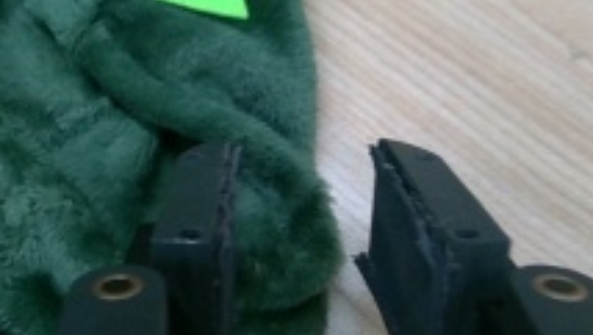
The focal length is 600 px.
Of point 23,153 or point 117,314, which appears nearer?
point 117,314

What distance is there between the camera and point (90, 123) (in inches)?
5.00

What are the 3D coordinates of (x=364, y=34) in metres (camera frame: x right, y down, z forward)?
(0.017, -0.033, 0.151)

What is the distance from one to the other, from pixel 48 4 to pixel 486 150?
0.352 feet

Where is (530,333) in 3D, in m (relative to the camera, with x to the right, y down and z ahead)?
(0.024, 0.017, 0.065)

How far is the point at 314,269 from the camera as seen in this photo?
9.8 cm

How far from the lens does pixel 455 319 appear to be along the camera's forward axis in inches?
3.00

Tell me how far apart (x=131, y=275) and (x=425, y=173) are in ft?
0.145

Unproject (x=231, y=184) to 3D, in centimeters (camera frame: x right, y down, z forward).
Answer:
(-1.0, 0.2, 8.8)

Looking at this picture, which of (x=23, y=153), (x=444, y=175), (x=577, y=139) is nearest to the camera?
(x=444, y=175)

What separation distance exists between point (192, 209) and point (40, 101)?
0.074m

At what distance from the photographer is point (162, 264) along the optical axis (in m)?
0.072

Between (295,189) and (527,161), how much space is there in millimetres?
62

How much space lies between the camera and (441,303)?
0.076 m

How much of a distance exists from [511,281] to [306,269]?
0.113 feet

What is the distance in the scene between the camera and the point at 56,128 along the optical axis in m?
0.130

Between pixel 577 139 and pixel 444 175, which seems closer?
pixel 444 175

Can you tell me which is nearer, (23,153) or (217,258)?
(217,258)

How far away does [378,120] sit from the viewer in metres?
0.142

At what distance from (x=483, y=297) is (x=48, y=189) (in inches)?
2.79

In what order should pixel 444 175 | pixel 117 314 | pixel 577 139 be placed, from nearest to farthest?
pixel 117 314, pixel 444 175, pixel 577 139

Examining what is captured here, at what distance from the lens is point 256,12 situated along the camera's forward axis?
0.449ft

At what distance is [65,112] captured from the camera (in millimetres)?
132
